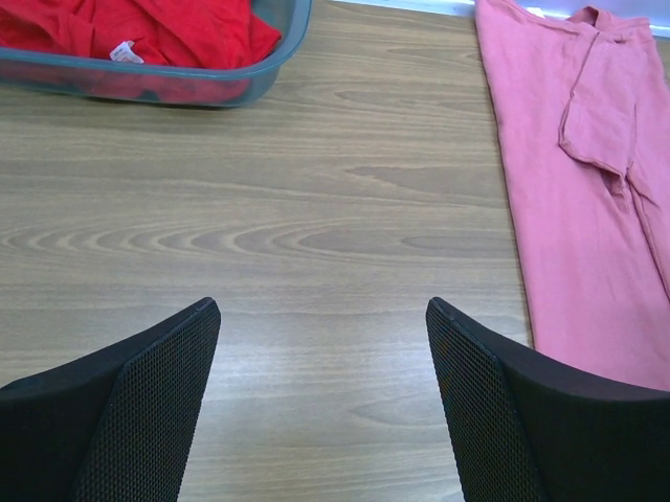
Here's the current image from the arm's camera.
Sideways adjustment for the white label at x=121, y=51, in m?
left by 0.188
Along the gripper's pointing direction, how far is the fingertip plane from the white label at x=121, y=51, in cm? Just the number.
29.5
